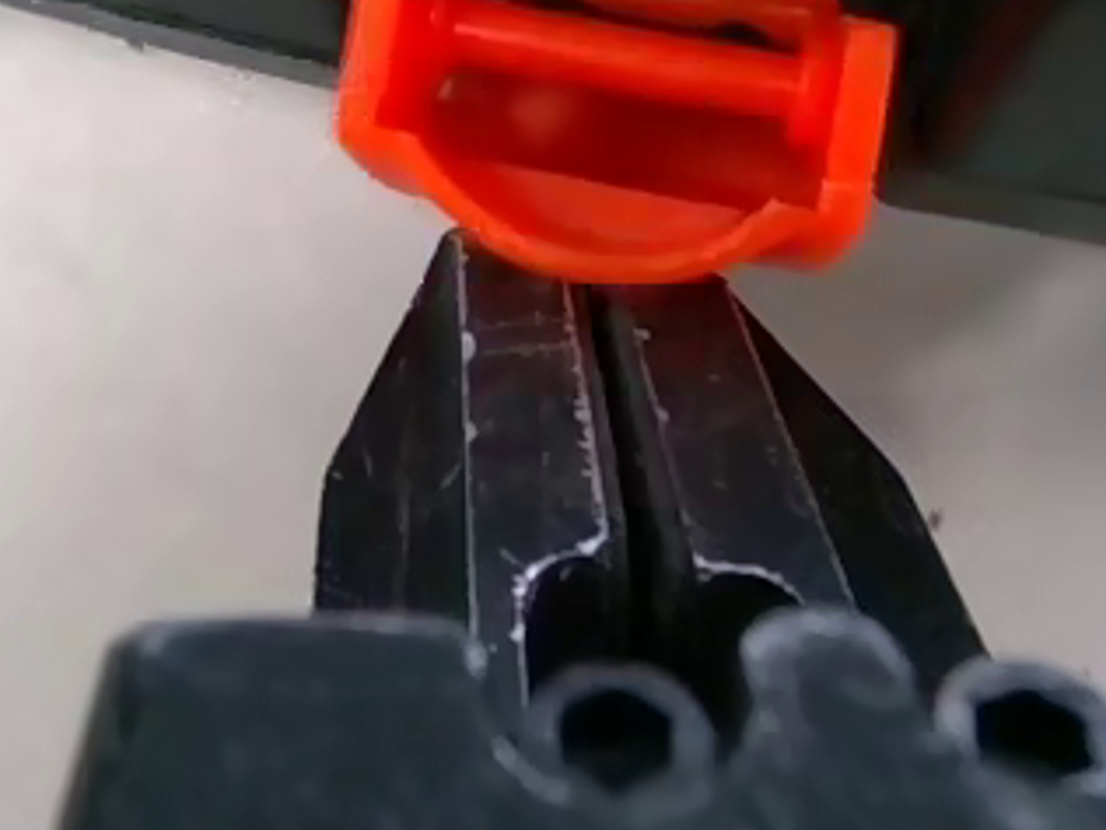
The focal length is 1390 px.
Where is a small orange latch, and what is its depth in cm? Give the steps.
Position in the image: (607, 85)
Opposite edges: (343, 58), (877, 156)
Apparent size = √((877 − 343)² + (156 − 58)²) = 543 px
True size ≈ 2.7 cm
Depth = focal length × true size / apparent size = 1390 × 2.7 / 543 = 6.9 cm
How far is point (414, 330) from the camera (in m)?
0.077
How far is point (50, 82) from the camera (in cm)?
12.4
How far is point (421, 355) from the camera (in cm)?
7.5
